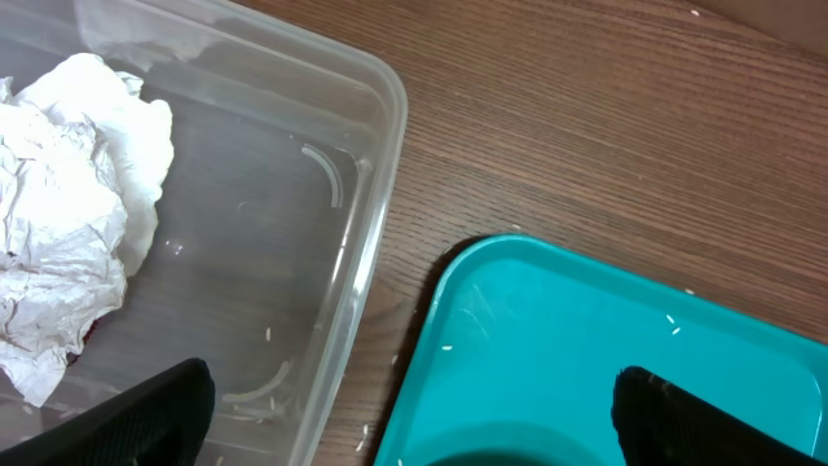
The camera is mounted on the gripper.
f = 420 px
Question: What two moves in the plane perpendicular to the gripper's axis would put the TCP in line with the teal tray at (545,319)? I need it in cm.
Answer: 8.2 centimetres to the right / 9.0 centimetres down

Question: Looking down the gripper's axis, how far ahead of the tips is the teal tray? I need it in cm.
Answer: 14.1 centimetres

